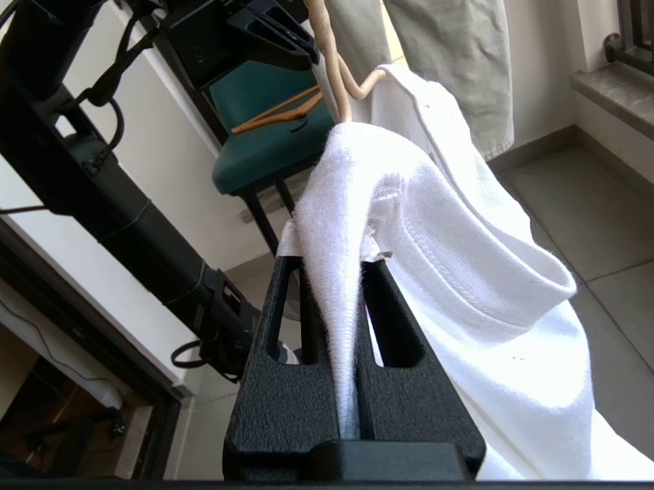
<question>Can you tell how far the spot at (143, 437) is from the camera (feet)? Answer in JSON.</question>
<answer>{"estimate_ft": 4.1}</answer>
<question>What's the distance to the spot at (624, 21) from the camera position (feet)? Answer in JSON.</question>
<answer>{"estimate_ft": 3.8}</answer>
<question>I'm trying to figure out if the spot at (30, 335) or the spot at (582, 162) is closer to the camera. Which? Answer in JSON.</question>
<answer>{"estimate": "spot at (30, 335)"}</answer>
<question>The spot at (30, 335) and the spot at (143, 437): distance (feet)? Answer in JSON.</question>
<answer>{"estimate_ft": 1.4}</answer>
